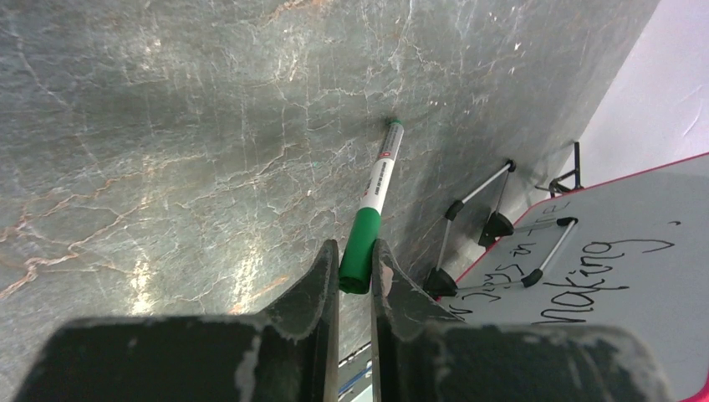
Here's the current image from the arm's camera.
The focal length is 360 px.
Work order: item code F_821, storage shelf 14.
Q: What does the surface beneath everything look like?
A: It is a grey, slightly shiny surface with pale, crack-like veins running across it.
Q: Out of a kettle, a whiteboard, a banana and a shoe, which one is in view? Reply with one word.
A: Whiteboard
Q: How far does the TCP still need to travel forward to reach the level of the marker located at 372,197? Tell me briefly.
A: About 0.022 metres.
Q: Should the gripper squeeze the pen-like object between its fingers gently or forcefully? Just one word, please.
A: Gently
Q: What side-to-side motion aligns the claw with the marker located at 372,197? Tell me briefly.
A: Close to 0.007 metres right.
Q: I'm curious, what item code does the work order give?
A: The work order gives the item code F_821.
